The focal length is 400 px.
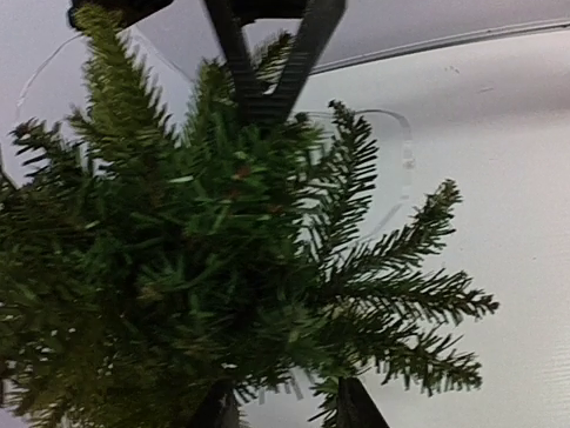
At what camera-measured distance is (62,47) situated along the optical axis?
0.486m

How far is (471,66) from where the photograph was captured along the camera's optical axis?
46.5 centimetres

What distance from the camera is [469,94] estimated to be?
1.476 feet

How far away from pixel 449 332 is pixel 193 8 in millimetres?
569

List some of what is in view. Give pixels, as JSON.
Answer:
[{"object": "tree", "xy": [194, 255]}]

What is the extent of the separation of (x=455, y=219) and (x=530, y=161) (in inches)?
4.25

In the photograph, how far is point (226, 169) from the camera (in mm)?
147

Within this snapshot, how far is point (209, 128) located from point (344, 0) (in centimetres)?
8.3

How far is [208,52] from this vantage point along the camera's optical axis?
0.647 meters

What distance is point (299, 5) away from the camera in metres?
0.159

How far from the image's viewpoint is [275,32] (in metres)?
0.584

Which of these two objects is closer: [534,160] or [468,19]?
[534,160]

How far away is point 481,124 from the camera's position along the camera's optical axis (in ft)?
1.399

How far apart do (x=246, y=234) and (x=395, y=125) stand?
39.8 cm

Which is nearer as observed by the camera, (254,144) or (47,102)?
(254,144)

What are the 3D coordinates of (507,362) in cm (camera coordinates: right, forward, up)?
(20.2, 31.3, -13.9)

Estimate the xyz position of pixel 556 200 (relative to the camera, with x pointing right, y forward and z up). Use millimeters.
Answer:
(278, 345, 10)

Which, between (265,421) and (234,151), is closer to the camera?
(234,151)
